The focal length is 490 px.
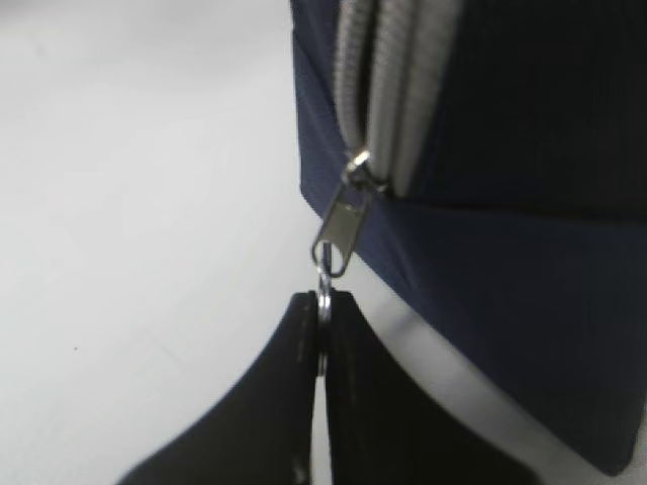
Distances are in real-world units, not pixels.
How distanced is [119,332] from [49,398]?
0.098 ft

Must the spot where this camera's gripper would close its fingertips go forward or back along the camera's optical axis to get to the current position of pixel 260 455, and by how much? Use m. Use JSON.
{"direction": "back", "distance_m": 0.060}

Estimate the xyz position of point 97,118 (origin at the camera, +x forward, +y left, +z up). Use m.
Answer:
(0.255, 0.117, 0.054)

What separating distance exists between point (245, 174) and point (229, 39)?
0.105m

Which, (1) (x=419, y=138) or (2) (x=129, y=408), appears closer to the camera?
(1) (x=419, y=138)

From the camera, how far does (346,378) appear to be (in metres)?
0.082

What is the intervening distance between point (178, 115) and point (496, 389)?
0.190 m

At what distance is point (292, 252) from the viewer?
0.637ft

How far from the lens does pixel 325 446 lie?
15.2cm

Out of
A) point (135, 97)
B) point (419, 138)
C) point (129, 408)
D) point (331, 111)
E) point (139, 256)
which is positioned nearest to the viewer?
point (419, 138)

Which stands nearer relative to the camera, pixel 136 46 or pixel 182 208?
pixel 182 208

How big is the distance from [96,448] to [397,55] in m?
0.157

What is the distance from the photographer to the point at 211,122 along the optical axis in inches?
9.62

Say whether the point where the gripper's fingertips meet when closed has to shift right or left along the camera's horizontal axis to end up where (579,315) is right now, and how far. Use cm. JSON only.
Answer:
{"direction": "right", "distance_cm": 5.7}

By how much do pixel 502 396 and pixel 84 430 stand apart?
134mm

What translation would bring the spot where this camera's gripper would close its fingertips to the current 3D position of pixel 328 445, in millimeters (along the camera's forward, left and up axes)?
(31, -2, -42)

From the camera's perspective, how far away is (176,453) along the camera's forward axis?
0.062 metres

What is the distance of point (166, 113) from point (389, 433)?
0.222 meters

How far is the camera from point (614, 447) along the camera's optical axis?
0.138 meters

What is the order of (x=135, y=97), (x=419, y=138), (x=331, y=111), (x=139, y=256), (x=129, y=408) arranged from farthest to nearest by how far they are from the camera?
(x=135, y=97), (x=139, y=256), (x=129, y=408), (x=331, y=111), (x=419, y=138)

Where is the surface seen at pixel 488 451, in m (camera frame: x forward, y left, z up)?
(0.062, -0.020, -0.028)

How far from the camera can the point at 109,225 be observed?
0.212 m

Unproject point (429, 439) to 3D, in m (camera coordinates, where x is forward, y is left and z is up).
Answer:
(0.064, -0.013, -0.028)

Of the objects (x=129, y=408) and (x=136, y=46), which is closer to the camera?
(x=129, y=408)

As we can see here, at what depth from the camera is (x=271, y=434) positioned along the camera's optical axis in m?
0.066

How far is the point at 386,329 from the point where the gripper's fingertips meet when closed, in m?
0.056

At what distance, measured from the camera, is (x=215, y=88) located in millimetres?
259
